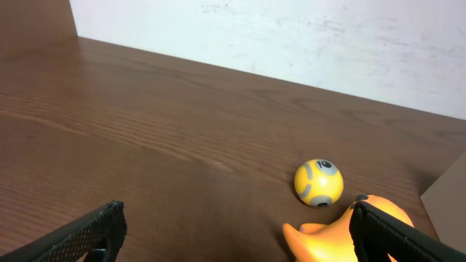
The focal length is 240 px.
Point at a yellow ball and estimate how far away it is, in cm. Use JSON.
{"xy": [317, 177], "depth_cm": 27.4}
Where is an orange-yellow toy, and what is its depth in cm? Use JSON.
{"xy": [321, 243], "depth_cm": 20.2}
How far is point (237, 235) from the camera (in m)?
0.258
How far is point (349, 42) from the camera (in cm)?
53.5
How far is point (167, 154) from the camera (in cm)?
34.2
